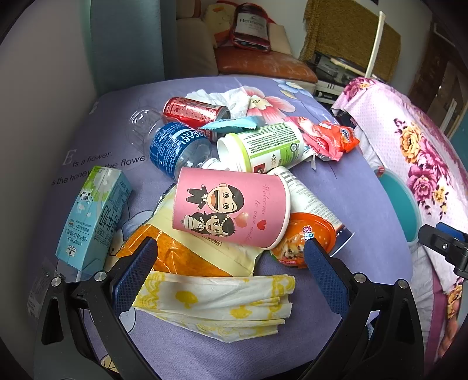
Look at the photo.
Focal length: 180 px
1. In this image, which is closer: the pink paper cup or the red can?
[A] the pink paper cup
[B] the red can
A
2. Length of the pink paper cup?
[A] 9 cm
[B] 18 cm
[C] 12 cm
A
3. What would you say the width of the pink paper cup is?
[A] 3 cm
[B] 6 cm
B
